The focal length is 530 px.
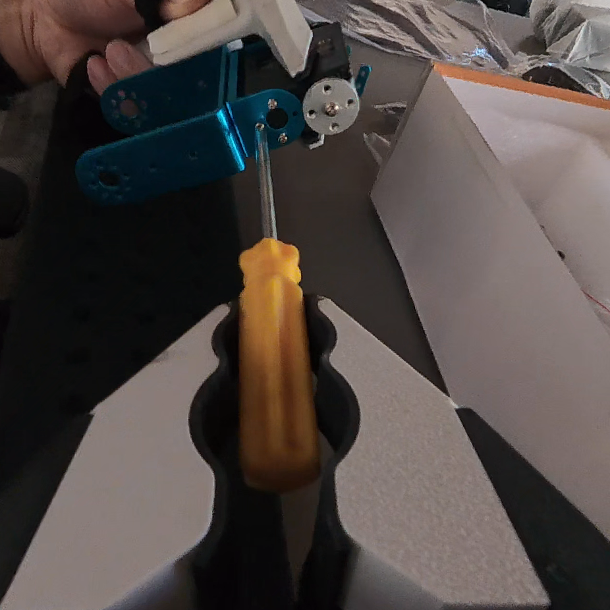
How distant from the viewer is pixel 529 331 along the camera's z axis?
0.705ft

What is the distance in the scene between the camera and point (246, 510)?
0.565ft

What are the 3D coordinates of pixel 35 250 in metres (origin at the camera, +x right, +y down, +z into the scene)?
(-0.117, -0.023, 0.228)

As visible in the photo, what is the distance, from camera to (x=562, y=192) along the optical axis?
0.34 m

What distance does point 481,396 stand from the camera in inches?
9.34

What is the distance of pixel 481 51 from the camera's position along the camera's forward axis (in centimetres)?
61.3

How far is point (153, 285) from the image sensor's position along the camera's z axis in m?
0.23

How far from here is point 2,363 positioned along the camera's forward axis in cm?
19.3

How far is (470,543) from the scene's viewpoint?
6.9cm

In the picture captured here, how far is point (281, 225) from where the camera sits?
1.034ft

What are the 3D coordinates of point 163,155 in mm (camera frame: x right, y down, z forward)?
(-53, -54, 200)
